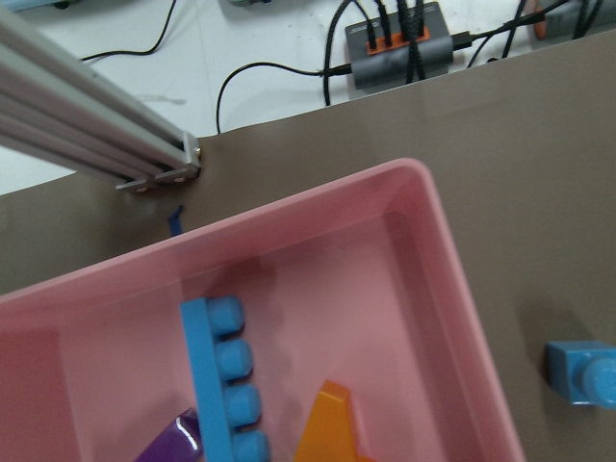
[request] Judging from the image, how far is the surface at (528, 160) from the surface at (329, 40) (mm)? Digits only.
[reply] 173
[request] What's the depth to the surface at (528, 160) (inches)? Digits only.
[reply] 12.4
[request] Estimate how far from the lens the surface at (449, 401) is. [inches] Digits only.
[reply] 12.1
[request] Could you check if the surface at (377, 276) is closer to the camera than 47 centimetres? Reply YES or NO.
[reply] YES
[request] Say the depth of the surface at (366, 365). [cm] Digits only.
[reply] 32.0
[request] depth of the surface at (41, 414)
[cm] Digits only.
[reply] 33.7
